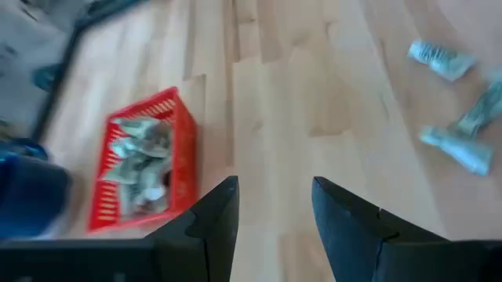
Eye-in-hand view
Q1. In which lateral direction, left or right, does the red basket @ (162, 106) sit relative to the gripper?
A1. left

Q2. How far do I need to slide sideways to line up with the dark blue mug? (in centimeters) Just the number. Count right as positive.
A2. -28.3

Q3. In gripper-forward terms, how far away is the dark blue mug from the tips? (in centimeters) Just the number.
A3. 18.2

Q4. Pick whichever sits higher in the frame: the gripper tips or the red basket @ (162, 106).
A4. The red basket @ (162, 106).

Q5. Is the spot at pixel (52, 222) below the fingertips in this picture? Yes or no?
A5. Yes.

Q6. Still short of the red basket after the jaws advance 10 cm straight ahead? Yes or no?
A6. Yes.

